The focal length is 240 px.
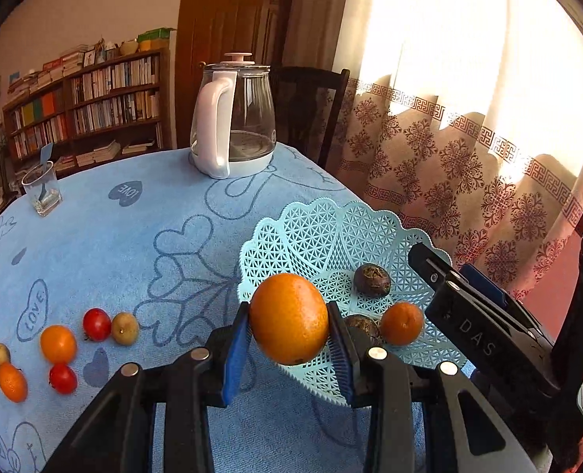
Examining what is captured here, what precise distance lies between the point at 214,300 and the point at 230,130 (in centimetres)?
26.1

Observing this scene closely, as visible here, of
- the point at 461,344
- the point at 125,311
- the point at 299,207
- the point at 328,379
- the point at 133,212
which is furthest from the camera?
the point at 133,212

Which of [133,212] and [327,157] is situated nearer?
[133,212]

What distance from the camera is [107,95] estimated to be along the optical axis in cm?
111.3

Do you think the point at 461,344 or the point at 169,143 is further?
the point at 169,143

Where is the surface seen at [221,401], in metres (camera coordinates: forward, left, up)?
(0.060, 0.022, -0.051)

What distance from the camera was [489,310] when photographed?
0.259 feet

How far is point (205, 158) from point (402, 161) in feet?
2.51

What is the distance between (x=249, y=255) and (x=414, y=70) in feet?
2.81

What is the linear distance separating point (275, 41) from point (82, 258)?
1.97 meters

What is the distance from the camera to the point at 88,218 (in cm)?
26.1

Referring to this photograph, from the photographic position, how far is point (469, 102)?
0.49 m

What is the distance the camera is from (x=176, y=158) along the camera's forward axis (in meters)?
0.42

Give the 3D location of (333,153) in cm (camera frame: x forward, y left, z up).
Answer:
(118.0, -21.8, 42.7)

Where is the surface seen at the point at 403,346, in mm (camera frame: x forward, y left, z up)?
(190, -105, -101)

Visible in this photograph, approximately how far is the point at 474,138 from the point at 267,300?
2.615 feet

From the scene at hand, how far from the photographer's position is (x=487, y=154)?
1.456 ft

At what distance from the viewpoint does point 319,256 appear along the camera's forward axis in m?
0.26

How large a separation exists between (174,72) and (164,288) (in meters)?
1.88

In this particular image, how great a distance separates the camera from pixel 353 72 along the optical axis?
0.97 metres

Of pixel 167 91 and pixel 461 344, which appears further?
pixel 167 91

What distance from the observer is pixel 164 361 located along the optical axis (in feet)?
0.51

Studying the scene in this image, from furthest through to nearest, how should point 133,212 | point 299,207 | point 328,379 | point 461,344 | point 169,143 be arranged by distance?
point 169,143
point 133,212
point 299,207
point 328,379
point 461,344
